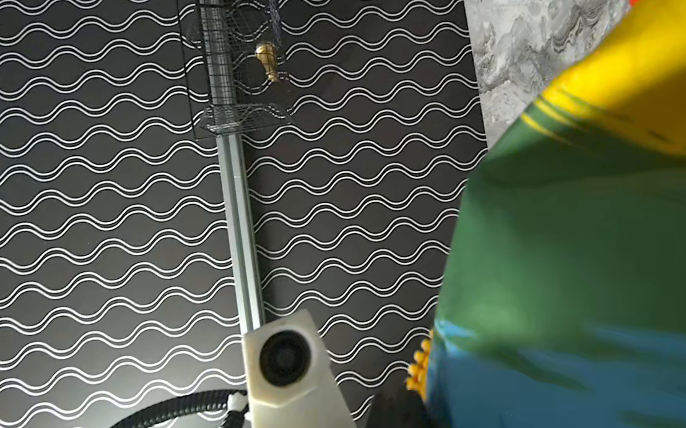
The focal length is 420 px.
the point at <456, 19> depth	648mm.
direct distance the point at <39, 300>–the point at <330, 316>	424mm.
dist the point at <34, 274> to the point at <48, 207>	94mm.
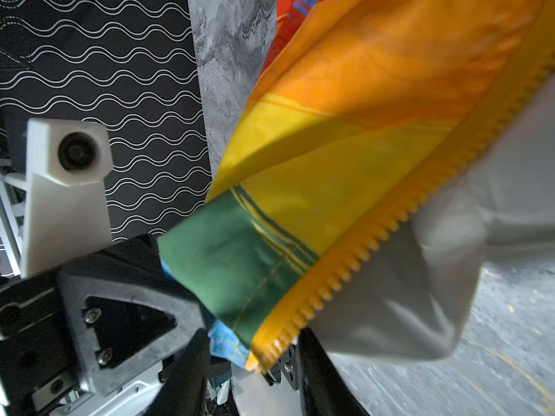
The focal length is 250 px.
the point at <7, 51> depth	382mm.
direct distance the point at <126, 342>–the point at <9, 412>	49mm.
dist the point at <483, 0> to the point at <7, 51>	646mm.
